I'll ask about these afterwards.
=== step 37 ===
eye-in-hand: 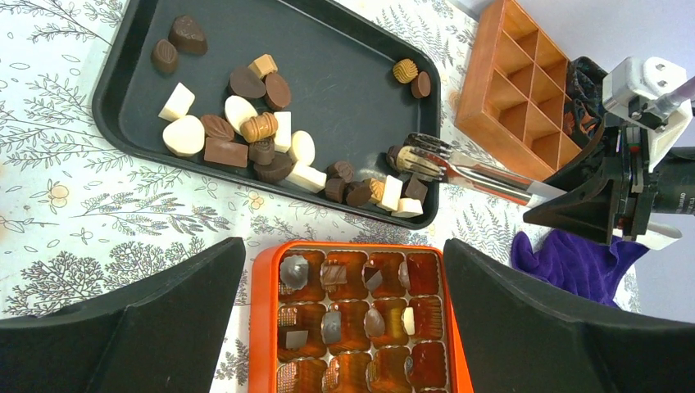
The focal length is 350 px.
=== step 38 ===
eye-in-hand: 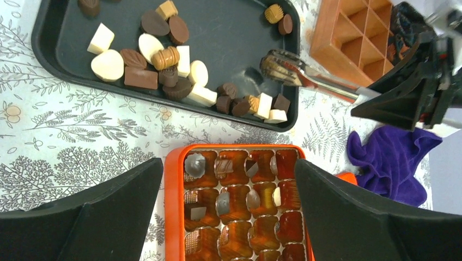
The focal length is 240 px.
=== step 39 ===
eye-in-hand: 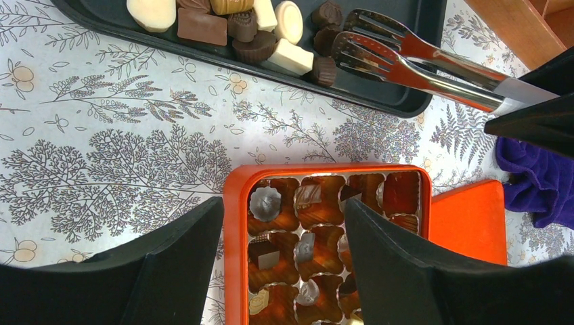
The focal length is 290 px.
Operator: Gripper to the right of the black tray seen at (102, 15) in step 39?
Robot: Yes.
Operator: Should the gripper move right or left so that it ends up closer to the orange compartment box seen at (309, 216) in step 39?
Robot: Right.
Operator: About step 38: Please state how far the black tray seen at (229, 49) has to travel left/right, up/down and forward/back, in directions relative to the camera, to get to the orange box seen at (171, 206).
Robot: Left by 6.1 cm; down by 20.8 cm; back by 10.2 cm.
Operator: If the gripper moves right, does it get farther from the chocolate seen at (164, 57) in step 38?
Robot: Yes.
